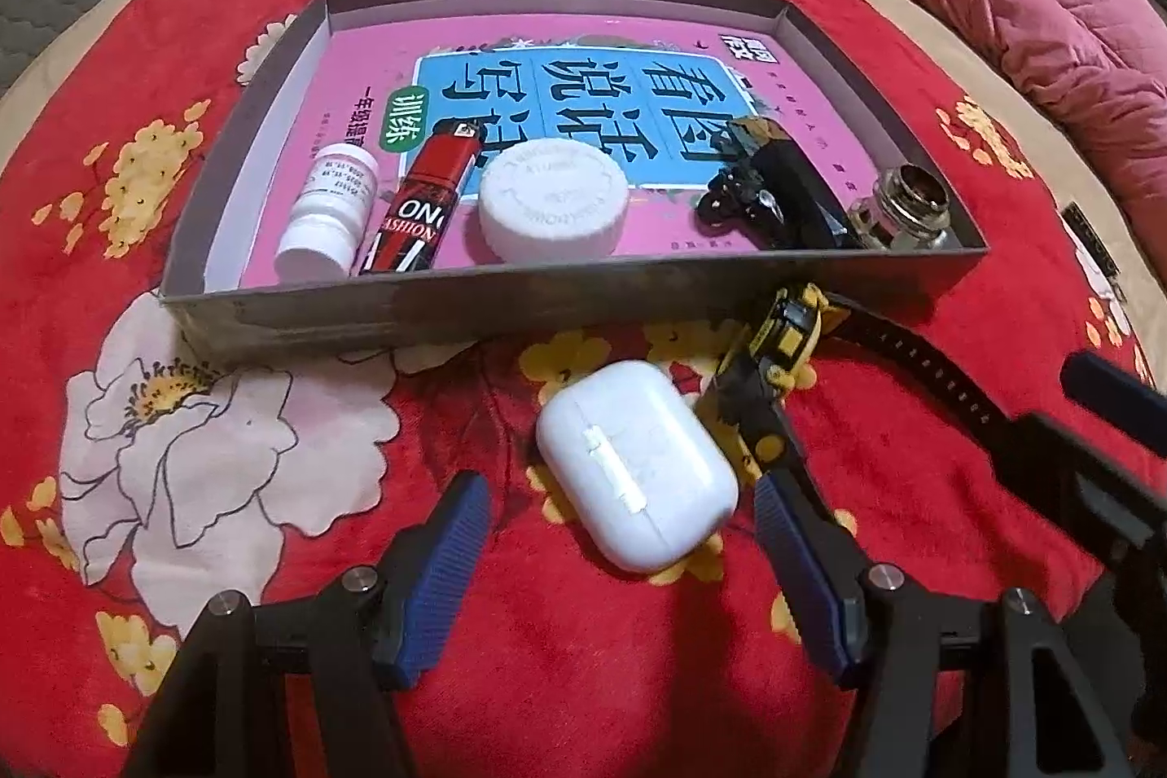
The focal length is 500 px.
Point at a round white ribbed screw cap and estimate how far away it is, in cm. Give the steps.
Location: (553, 206)
Opposite edges: (477, 205), (628, 197)
Size in pixels = √((628 − 477)² + (205 − 197)²) = 151 px
Real size ≈ 4.8 cm
Distance = focal length × real size ÷ size in pixels = 500 × 4.8 ÷ 151 = 15.9 cm
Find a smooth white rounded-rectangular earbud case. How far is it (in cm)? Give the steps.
Location: (637, 479)
Opposite edges: (582, 378), (693, 551)
Size in pixels = √((693 − 582)² + (551 − 378)²) = 206 px
Real size ≈ 5.6 cm
Distance = focal length × real size ÷ size in pixels = 500 × 5.6 ÷ 206 = 13.6 cm
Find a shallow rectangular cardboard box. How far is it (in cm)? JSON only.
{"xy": [551, 300], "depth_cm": 13.8}
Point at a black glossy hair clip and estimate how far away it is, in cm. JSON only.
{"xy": [743, 198], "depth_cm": 17.3}
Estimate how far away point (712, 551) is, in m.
0.134
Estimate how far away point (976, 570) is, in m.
0.139
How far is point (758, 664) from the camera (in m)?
0.116
